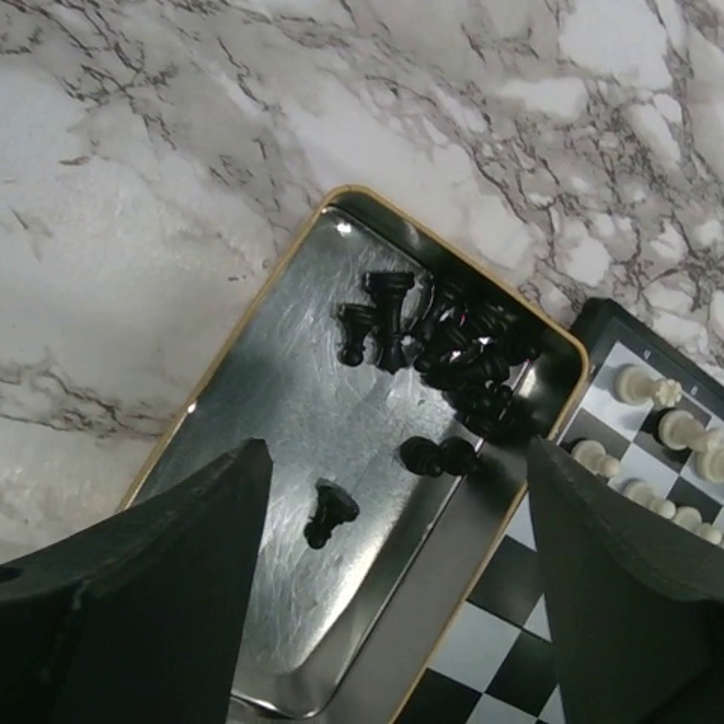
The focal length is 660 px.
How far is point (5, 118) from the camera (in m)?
0.220
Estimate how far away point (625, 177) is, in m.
0.294
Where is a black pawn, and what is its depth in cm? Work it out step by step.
Position in the image: (353, 312)
Edge pixels: (355, 303), (355, 365)
Apparent span = 365 - 303 = 62 px
True span ≈ 2.4 cm
Distance from the camera = focal length × true span / apparent span = 660 × 2.4 / 62 = 25.5 cm
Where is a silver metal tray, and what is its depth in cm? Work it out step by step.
Position in the image: (335, 414)
Edge pixels: (204, 378), (481, 563)
Apparent span = √((481 - 204)² + (563 - 378)²) = 333 px
True span ≈ 12.5 cm
Distance from the camera = focal length × true span / apparent span = 660 × 12.5 / 333 = 24.8 cm
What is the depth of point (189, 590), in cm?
9.7
